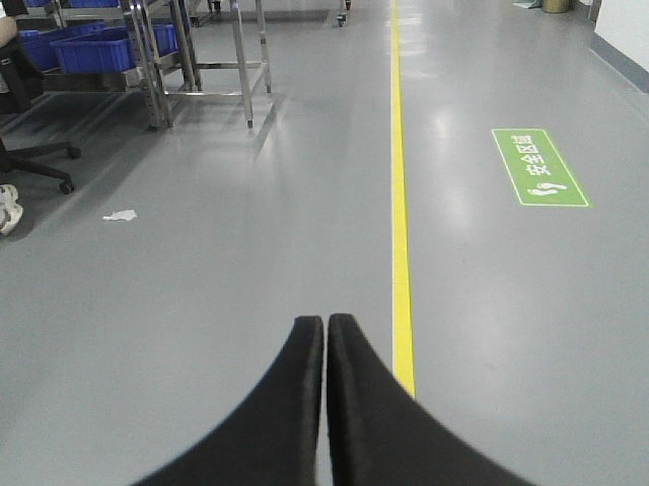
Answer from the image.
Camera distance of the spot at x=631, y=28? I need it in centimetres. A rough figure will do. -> 309 centimetres or so.
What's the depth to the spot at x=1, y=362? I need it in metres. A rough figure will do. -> Its depth is about 1.39 metres.
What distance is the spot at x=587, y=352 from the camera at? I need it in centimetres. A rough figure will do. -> Estimated at 136 centimetres.
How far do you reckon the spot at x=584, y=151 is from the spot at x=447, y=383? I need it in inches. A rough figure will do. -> Just about 62 inches.
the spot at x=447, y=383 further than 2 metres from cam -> no
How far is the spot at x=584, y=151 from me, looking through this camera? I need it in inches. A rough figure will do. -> Close to 93 inches.
